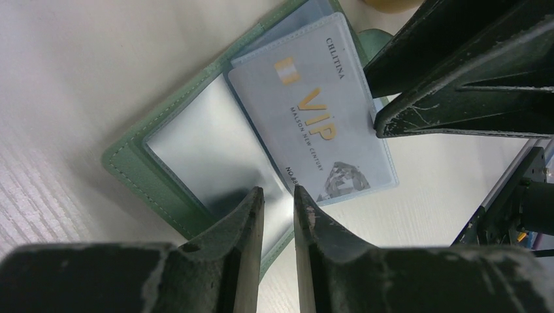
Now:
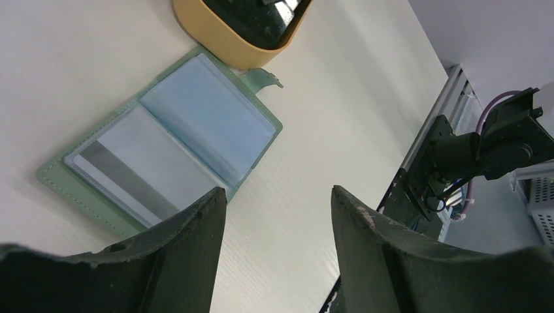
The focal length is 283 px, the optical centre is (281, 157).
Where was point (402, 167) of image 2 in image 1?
[482, 206]
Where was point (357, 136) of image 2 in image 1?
[450, 162]
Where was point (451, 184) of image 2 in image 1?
[526, 234]
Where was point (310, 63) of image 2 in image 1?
hidden
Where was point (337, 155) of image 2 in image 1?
[424, 184]
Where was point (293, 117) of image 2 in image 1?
hidden
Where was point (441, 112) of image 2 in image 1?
[538, 143]
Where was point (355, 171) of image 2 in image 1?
[436, 206]
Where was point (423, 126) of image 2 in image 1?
[515, 158]
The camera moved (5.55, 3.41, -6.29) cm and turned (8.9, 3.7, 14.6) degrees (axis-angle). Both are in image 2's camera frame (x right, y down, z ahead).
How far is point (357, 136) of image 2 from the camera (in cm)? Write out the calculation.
Match in image 1: (450, 162)
Lens distortion: small
Corrected for the turn = (450, 162) rotated by (-8.9, -3.7, -14.6) degrees = (428, 166)
Parallax in x = 428 - 357 = 71 px
Pixels from centre = 428 - 281 = 147 px
Depth = (focal length * move right - pixels from centre * move ahead) / parallax = (283 * 5.55 - 147 * (-6.29)) / 71 = (1570.65 - (-924.63)) / 71 = 2495.28 / 71 = 35.1 cm
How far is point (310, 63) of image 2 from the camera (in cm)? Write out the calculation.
Match in image 1: hidden, so can't triangulate
Estimated depth ≈ 32.3 cm
